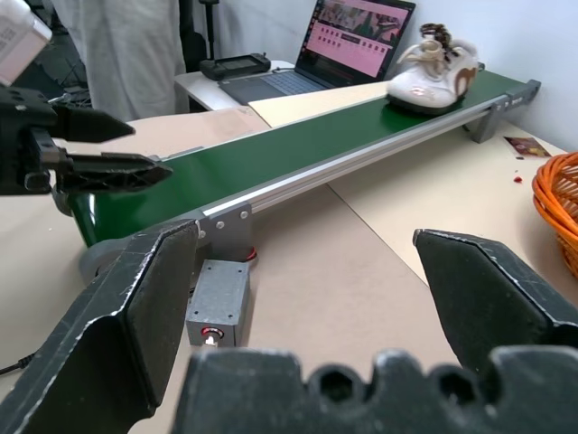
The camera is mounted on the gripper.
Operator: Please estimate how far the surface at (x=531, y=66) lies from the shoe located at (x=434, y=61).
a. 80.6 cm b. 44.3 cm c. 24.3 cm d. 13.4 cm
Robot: c
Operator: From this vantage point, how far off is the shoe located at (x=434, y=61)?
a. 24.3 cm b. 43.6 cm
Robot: b
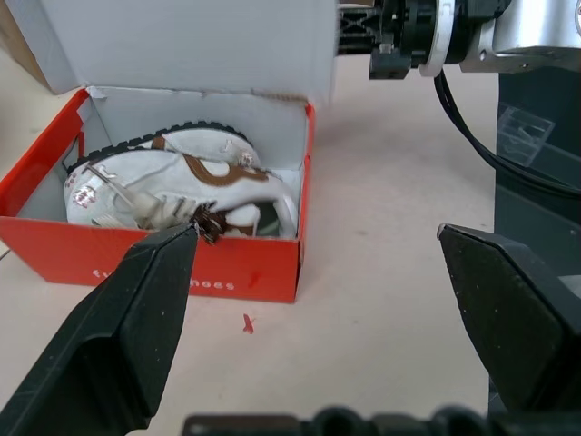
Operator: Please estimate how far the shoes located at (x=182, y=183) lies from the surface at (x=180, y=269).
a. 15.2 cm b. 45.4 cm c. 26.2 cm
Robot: a
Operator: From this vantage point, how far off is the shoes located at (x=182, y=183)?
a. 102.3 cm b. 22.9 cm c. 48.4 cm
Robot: b
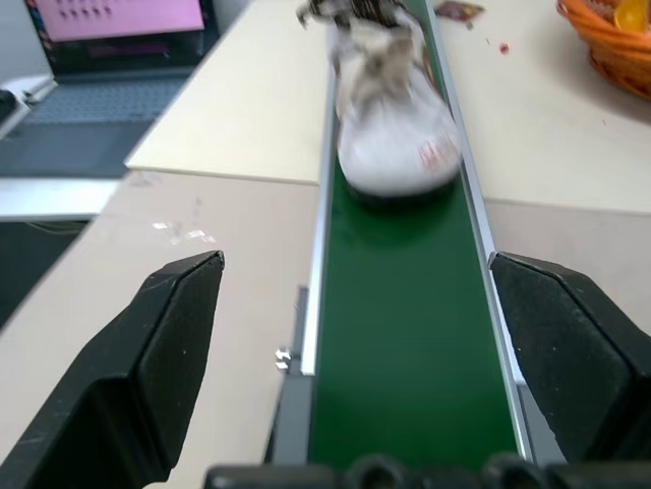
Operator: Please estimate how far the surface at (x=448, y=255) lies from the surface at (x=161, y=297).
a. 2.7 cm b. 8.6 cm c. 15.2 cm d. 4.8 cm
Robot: c
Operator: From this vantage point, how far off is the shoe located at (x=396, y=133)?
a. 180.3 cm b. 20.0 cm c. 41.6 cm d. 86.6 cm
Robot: b
